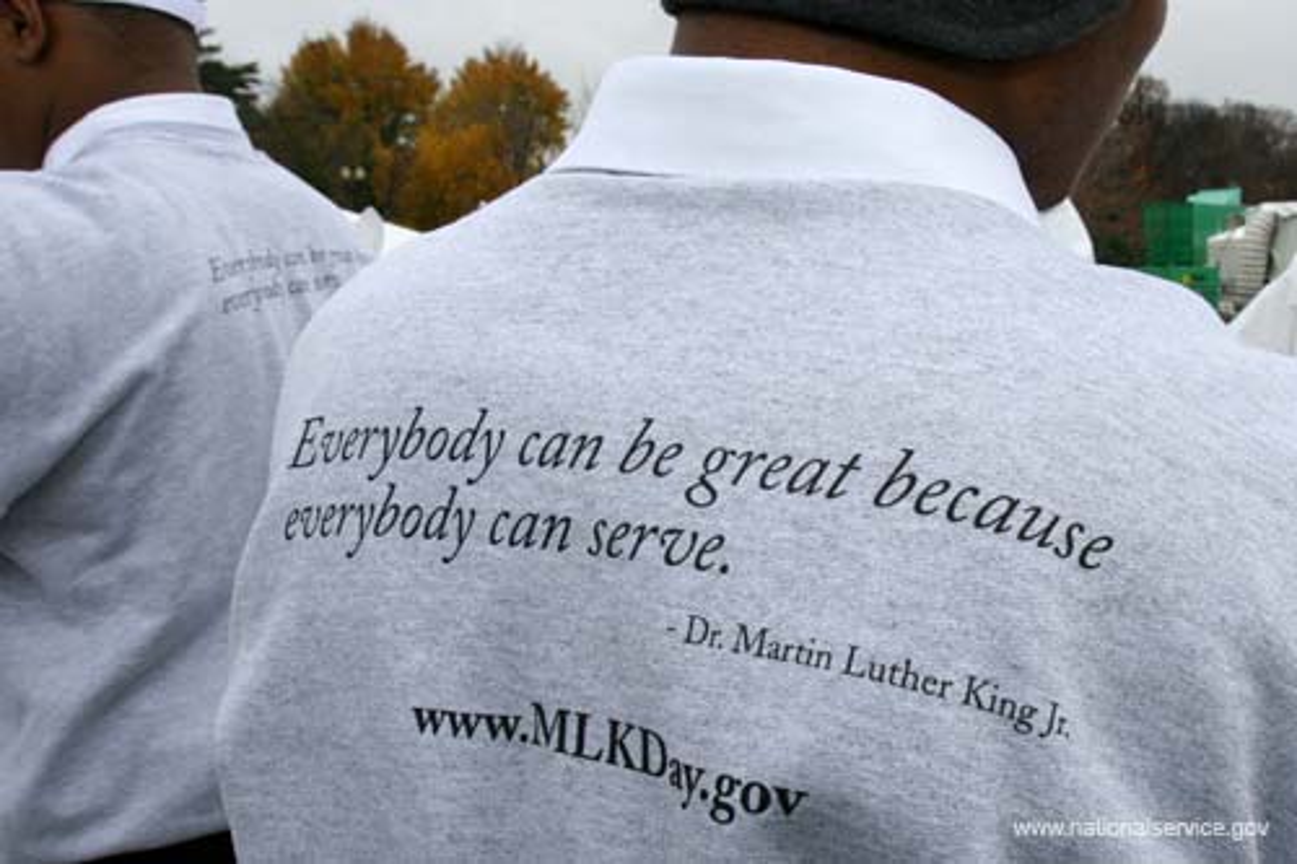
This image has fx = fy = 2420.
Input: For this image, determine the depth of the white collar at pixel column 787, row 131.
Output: Roughly 85.8 centimeters.
